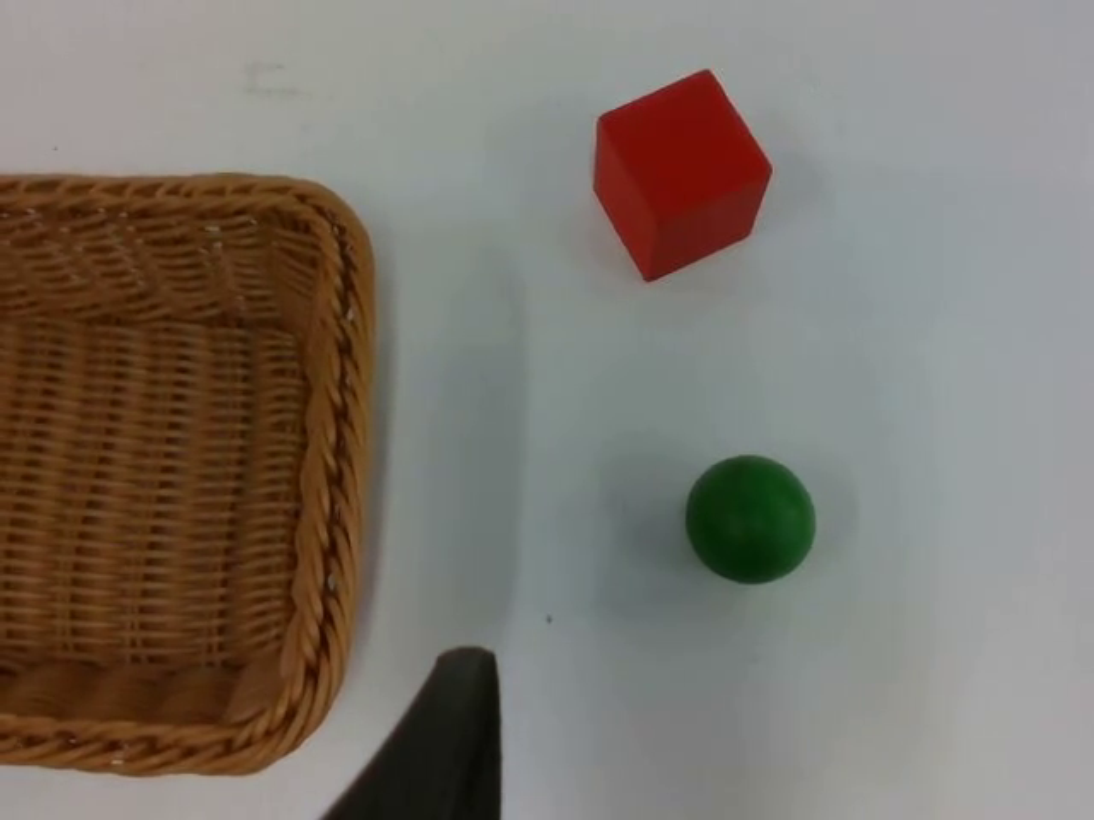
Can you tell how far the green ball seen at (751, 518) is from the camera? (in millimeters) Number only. 344
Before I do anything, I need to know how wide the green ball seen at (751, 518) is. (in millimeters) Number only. 44
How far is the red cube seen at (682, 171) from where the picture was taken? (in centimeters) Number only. 37.9
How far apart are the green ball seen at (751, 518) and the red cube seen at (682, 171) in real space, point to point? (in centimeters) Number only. 13.0
